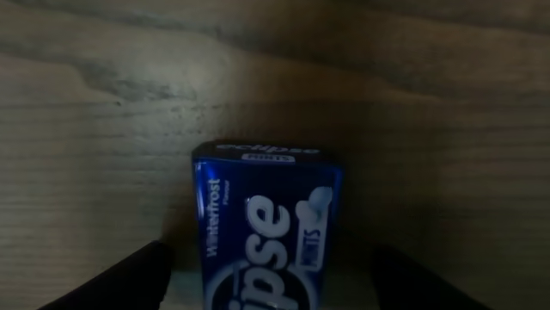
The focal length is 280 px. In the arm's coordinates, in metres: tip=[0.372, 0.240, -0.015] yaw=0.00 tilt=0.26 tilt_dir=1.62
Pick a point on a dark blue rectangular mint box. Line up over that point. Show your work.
Dark blue rectangular mint box: at (267, 227)
Spot straight below the gripper: (274, 244)
Gap right in the picture: about -0.001 m
Gap up in the picture: about 0.021 m
Picture right, in the arm's axes = (cos(yaw), sin(yaw)) = (cos(0.00), sin(0.00)) = (1.000, 0.000)
Picture up, in the arm's axes = (-sin(yaw), cos(yaw)) = (0.000, 1.000)
Move = gap right * picture right + gap up * picture up = -0.001 * (1.000, 0.000) + 0.021 * (0.000, 1.000) = (-0.001, 0.021) m
Target = tip + move = (0.372, 0.240) + (-0.001, 0.021) = (0.371, 0.261) m
Length of the move = sqrt((-0.001)^2 + 0.021^2) = 0.021 m
Lined up already (within 0.02 m)? 0.021 >= 0.02, so no
